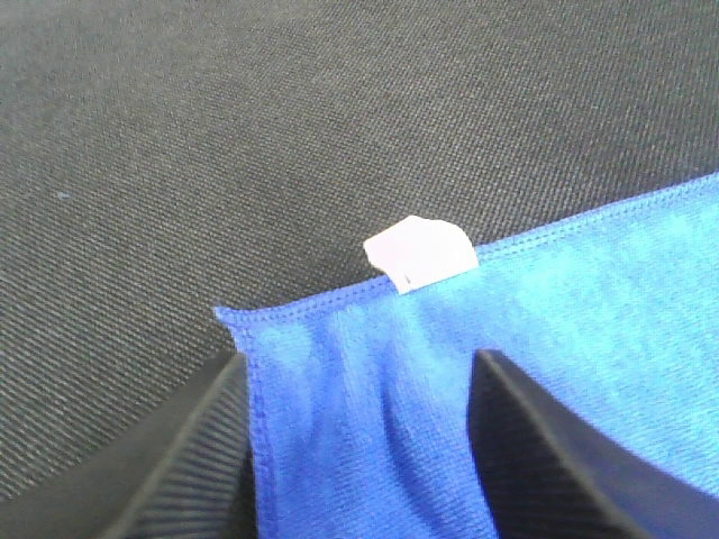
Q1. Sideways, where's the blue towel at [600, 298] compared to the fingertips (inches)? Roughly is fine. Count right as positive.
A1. +3

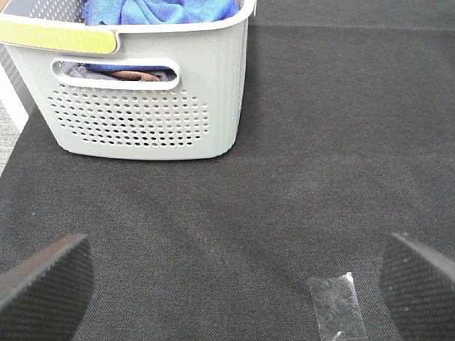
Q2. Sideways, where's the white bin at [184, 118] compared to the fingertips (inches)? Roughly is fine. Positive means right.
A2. -2

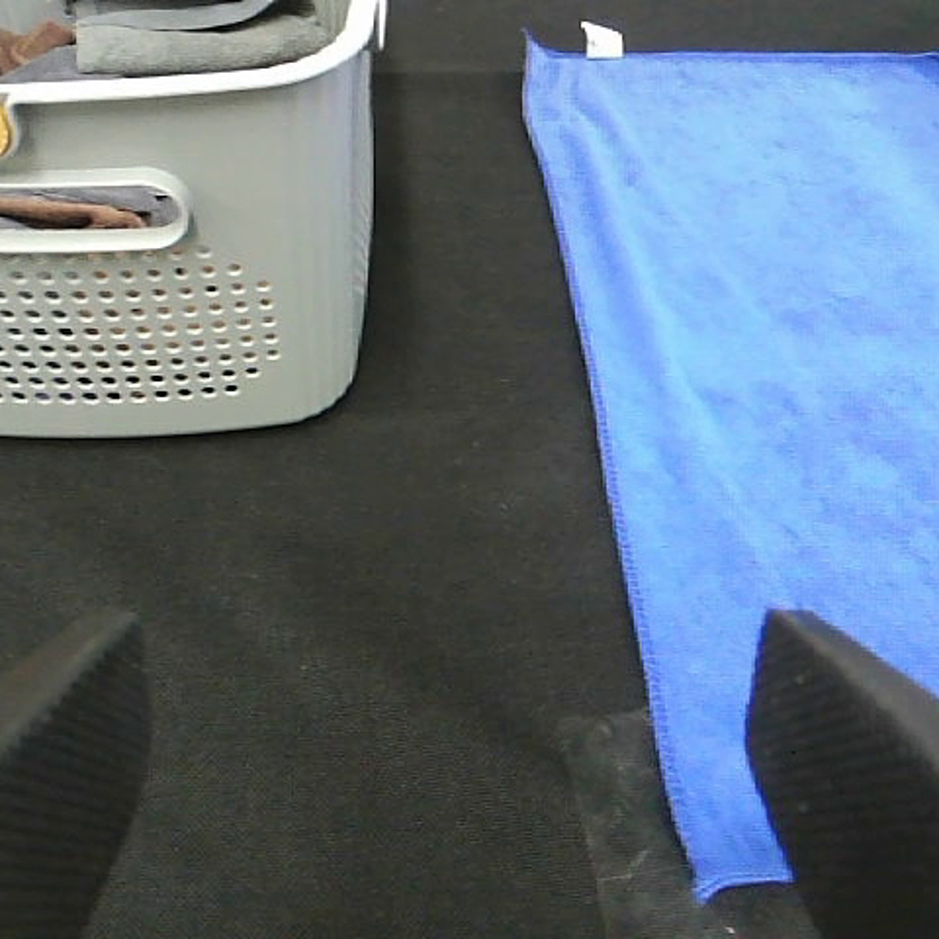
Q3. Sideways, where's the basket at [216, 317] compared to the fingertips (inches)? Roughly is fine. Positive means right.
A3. -4

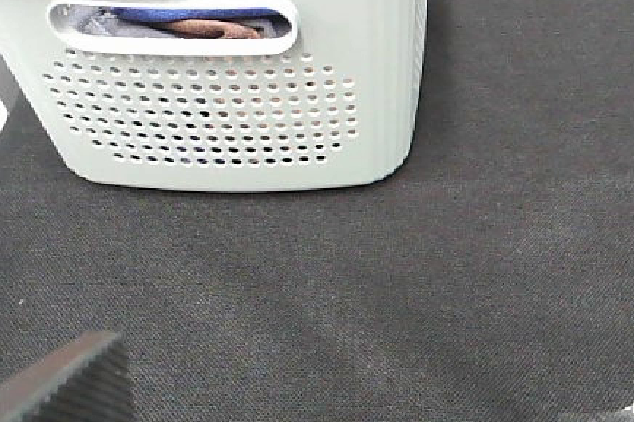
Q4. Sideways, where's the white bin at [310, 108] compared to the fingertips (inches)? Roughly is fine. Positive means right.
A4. -2

